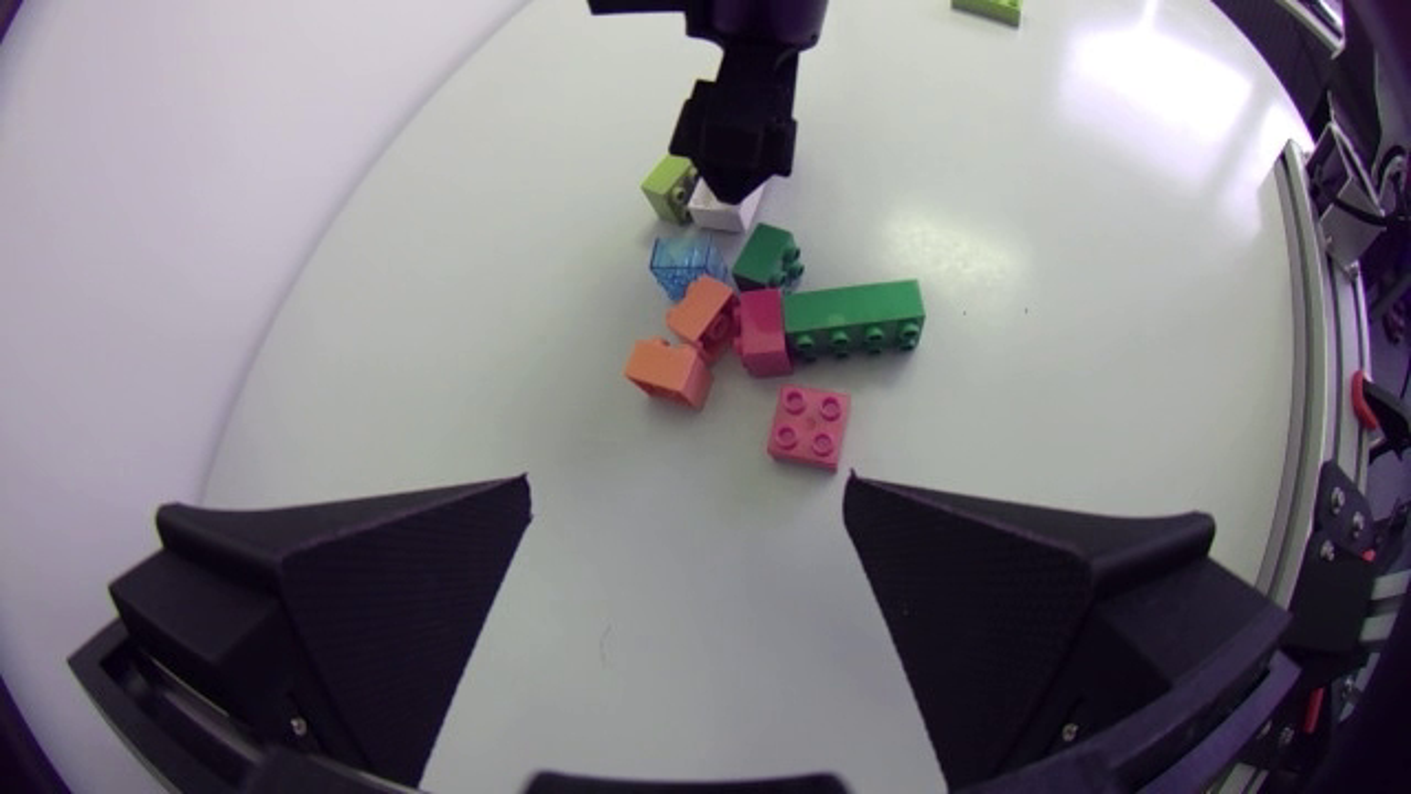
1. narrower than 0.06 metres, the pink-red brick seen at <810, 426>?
Yes.
